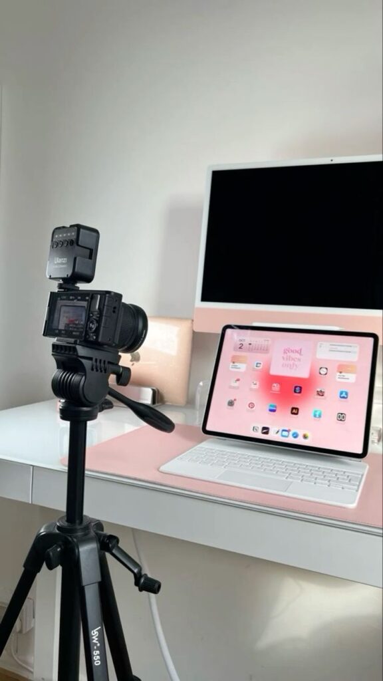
### Does the camera lens at (132,328) appear deeper in the image than the spot at pixel (209,131)?
no

### Is the spot at pixel (357,69) or is the white keyboard at (274,471) the farther one from the camera? Tell me briefly.
The spot at pixel (357,69) lies farther out.

### Compare the depth of the spot at pixel (94,493) and the spot at pixel (155,41); which is closer to the camera? Tell me briefly.
The spot at pixel (94,493) is nearer the lens.

